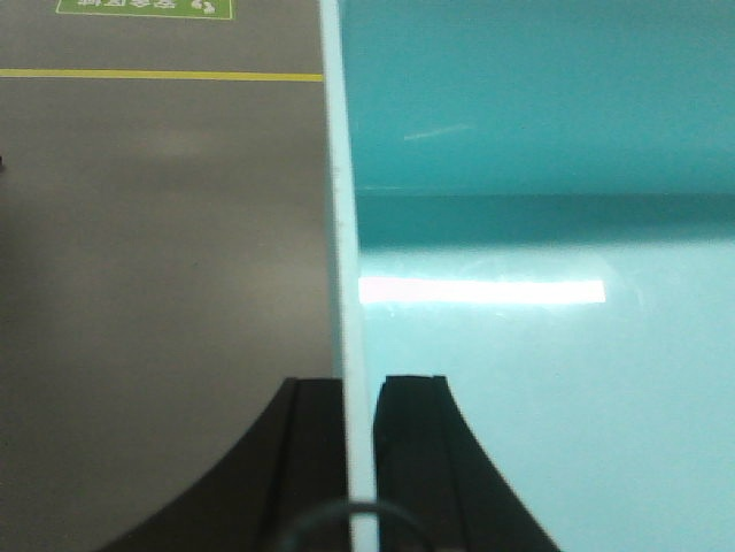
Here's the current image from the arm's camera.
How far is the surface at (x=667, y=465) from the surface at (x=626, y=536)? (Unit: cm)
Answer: 4.6
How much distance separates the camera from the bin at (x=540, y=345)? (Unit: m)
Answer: 0.286
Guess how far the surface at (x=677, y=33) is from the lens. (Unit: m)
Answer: 0.198
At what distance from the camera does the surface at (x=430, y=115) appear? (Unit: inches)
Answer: 10.1
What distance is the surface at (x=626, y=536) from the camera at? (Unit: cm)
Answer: 20.2
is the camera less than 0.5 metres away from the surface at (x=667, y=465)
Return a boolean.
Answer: true
